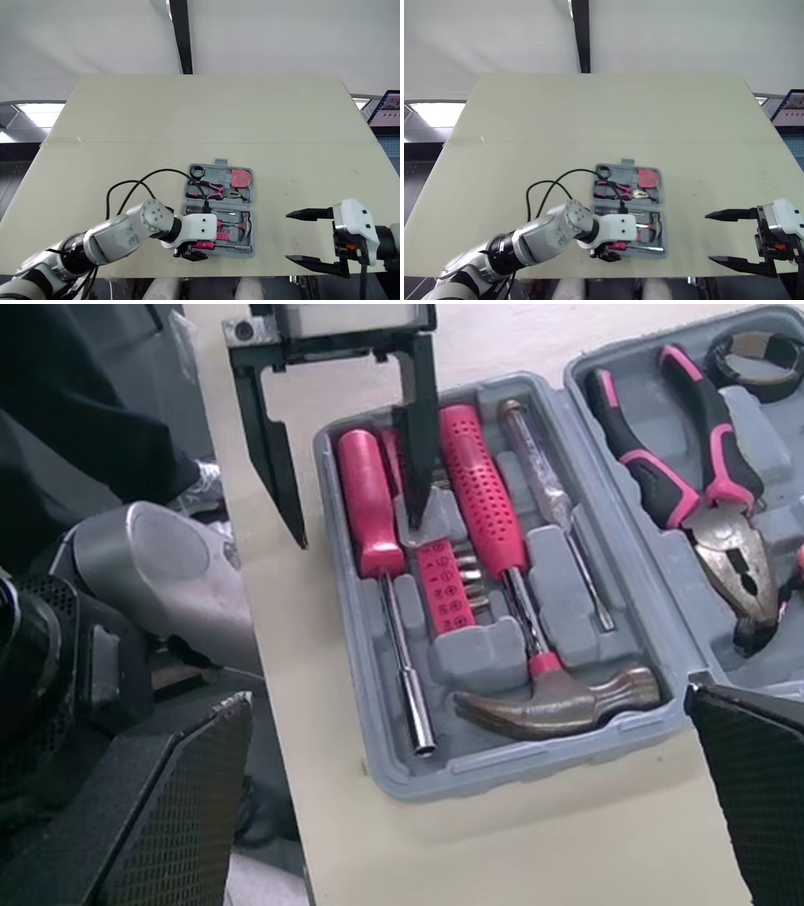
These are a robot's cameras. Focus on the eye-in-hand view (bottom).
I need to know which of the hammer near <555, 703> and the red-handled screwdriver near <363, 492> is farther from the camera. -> red-handled screwdriver
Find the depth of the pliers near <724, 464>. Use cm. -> 27.9
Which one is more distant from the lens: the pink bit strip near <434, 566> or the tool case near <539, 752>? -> pink bit strip
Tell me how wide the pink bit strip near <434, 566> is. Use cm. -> 1.8
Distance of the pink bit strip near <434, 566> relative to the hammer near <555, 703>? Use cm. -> 8.1
